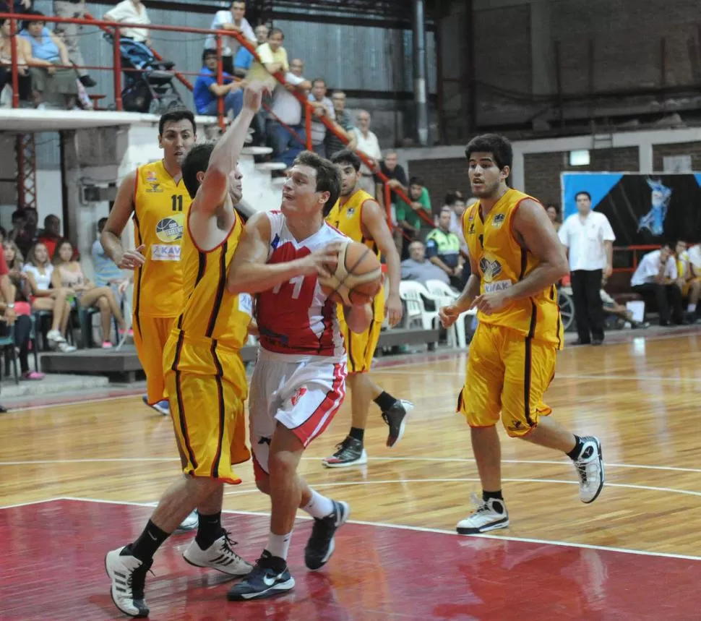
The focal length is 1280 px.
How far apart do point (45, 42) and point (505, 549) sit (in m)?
11.6

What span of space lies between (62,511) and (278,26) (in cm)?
1747

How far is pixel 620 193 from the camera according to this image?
20.1m

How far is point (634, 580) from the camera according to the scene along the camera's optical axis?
501cm

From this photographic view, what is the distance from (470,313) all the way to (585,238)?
1.83 m

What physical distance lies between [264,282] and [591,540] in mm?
2039

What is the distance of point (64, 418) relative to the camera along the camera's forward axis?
11.4 metres

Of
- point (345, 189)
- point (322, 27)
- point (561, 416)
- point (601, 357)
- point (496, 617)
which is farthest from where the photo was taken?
point (322, 27)

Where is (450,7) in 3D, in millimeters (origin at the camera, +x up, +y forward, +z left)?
(6207, 26219, -2052)

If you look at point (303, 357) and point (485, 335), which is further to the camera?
point (485, 335)

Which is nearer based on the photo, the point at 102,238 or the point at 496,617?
the point at 496,617

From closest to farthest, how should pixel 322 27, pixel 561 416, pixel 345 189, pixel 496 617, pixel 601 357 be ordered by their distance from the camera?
pixel 496 617 < pixel 345 189 < pixel 561 416 < pixel 601 357 < pixel 322 27

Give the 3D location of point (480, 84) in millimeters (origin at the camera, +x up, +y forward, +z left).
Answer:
(4620, 26125, -2664)

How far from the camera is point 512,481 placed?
7.35m

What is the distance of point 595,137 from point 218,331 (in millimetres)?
19056

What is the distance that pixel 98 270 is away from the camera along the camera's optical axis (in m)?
15.8

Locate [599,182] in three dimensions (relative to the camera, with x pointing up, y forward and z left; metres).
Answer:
(1.98, 19.77, -3.85)

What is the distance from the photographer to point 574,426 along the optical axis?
378 inches

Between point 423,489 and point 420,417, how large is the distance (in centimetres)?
328

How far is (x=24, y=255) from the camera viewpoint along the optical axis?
51.4 feet

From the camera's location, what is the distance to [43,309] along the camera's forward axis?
47.7ft

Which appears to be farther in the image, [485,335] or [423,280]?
[423,280]

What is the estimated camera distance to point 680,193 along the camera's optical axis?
2091cm
